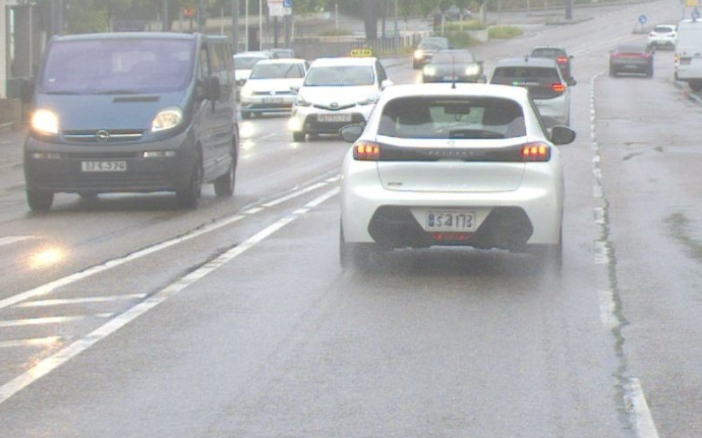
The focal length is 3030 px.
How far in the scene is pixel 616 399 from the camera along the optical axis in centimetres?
1488

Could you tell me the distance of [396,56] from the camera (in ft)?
202

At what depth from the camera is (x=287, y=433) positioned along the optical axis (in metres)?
13.3

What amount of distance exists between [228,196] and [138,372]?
1713 centimetres

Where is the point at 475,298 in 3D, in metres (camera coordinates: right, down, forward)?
(0.88, 0.56, 21.55)

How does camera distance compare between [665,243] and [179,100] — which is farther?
[179,100]

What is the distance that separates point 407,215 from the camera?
2187 centimetres

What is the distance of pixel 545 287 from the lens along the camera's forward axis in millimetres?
21684

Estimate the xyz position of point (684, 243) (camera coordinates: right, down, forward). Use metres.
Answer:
(3.12, 0.23, 28.21)

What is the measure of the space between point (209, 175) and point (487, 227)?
11340 millimetres

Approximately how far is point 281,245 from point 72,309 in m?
7.55

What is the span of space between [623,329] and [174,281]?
4.86 metres

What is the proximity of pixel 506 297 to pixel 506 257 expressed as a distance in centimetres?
28

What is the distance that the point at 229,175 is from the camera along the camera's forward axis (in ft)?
109

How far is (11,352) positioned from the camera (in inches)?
668

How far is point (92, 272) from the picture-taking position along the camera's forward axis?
927 inches

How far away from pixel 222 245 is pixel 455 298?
6.32m

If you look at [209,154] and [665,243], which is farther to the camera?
[209,154]

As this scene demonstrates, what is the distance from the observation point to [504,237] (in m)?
21.8

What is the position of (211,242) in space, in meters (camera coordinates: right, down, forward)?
(-1.26, 0.21, 27.38)
